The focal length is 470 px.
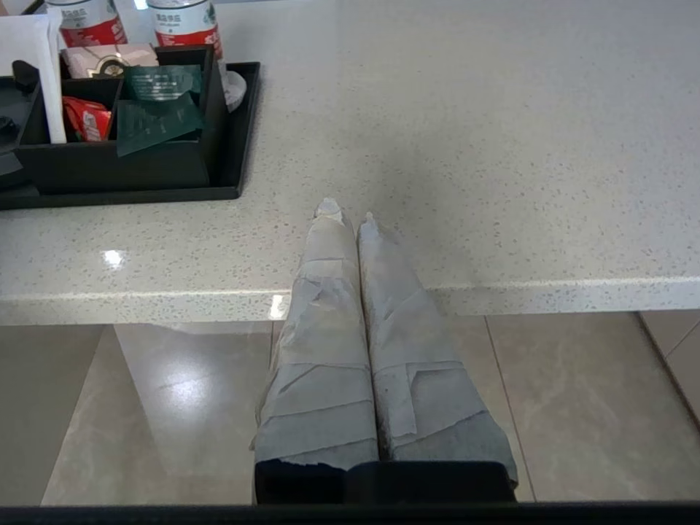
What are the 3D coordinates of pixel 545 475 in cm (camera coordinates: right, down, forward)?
(46.2, 50.4, 114.3)

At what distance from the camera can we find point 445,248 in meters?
0.35

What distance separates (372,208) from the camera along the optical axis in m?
0.37

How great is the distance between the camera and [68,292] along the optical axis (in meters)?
0.33

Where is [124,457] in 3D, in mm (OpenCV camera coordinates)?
(-570, 493, 1142)

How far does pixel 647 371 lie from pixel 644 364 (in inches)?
0.79

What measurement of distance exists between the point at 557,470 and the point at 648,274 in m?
0.99

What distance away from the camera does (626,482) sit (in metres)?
1.14

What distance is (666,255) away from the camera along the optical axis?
13.76 inches

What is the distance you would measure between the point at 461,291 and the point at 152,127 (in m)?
0.27

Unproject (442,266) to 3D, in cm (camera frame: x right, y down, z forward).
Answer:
(6.5, 0.3, 34.0)

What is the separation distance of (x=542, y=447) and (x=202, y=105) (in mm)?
1161

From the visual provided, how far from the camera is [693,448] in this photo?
1193 mm

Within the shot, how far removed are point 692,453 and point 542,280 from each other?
3.879 ft

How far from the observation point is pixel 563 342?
137.4cm

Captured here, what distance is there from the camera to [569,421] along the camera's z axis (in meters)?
1.23

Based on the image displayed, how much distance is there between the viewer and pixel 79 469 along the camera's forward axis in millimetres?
1124
